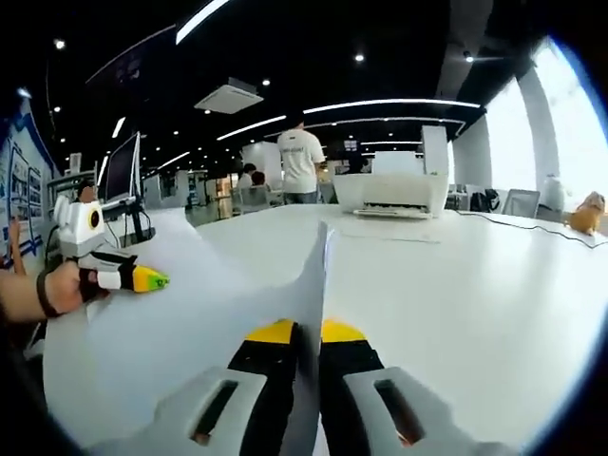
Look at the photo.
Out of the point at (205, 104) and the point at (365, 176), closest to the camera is the point at (365, 176).
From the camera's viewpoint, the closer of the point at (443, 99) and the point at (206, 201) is the point at (443, 99).
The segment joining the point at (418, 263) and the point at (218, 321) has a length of 27 cm.
